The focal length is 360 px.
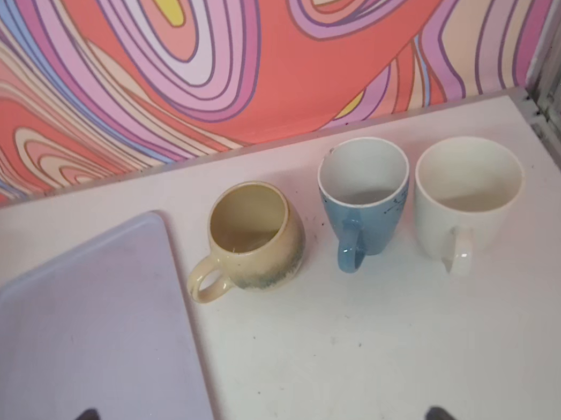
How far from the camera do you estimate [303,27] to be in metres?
0.456

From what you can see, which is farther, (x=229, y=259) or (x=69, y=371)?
(x=69, y=371)

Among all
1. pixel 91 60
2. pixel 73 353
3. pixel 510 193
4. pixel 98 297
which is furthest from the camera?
pixel 91 60

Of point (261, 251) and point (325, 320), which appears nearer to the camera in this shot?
point (261, 251)

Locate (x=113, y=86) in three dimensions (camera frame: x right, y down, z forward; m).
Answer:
(-0.238, -0.162, 0.500)

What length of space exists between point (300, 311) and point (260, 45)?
12.44 inches

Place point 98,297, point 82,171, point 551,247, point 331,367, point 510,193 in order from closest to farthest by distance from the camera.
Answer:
1. point 510,193
2. point 331,367
3. point 551,247
4. point 98,297
5. point 82,171

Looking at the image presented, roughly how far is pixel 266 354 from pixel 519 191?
0.261 metres

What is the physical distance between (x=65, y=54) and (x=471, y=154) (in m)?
0.495

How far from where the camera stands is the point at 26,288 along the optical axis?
0.476 metres

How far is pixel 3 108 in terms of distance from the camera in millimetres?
511

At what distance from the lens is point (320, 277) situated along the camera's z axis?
0.400m

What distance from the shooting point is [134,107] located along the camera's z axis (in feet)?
1.715

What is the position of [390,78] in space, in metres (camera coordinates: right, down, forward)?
(0.148, -0.168, 0.511)

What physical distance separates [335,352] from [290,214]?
0.133 meters

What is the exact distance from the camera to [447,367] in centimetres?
32.5

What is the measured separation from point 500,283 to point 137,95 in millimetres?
495

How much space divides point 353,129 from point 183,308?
1.098 feet

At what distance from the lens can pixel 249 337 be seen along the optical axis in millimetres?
377

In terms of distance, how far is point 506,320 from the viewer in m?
0.338

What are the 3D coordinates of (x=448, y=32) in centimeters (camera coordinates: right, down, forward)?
(20.6, -20.6, 47.2)

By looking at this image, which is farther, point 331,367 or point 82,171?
point 82,171

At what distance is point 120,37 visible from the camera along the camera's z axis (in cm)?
45.3
